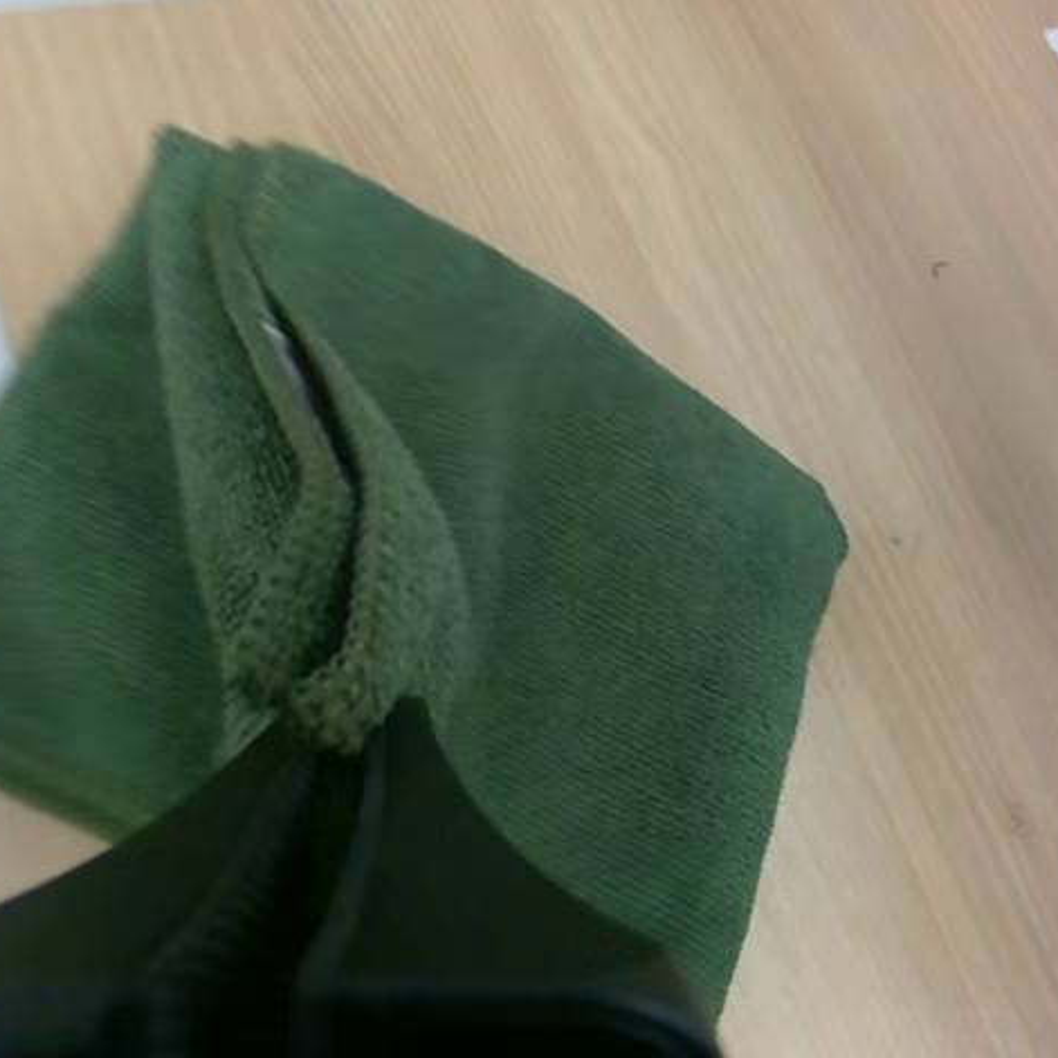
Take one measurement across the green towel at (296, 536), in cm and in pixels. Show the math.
Real span: about 21.1 cm
Edge pixels: (4, 398), (782, 766)
Span in pixels = sqrt((782 - 4)^2 + (766 - 398)^2) = 861 px
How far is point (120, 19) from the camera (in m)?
0.23
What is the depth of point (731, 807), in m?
0.22
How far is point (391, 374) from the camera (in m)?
0.22
